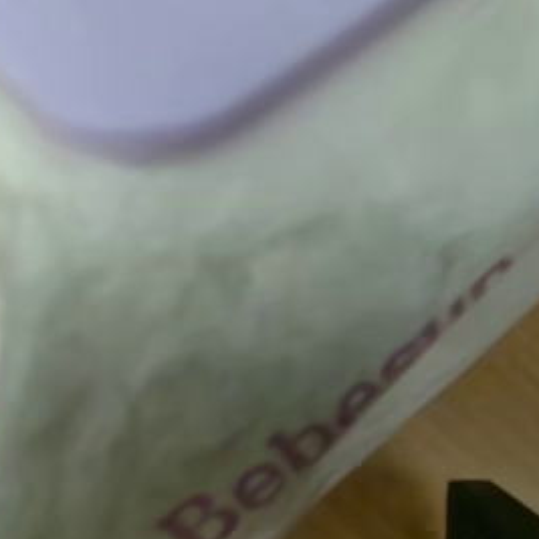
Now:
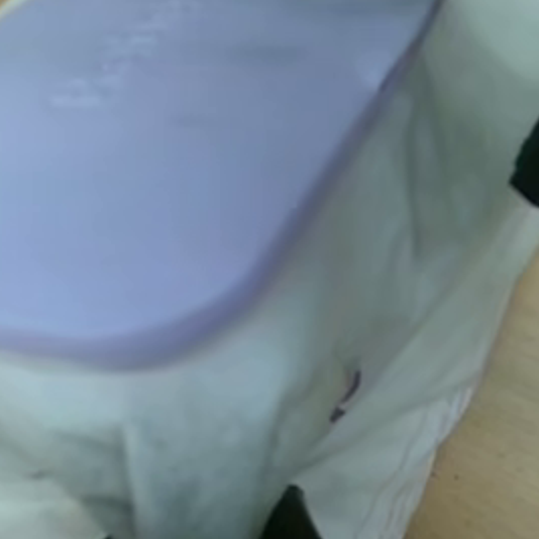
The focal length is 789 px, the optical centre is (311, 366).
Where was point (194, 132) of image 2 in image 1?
out of view
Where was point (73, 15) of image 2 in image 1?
out of view
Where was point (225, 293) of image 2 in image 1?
moved
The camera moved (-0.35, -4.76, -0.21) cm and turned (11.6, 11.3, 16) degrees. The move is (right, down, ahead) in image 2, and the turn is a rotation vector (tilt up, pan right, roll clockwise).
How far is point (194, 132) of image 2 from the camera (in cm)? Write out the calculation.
Match in image 1: out of view, so can't triangulate
Depth ≈ 9.2 cm
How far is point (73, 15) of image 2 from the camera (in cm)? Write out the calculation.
Match in image 1: out of view, so can't triangulate
Depth ≈ 11.6 cm
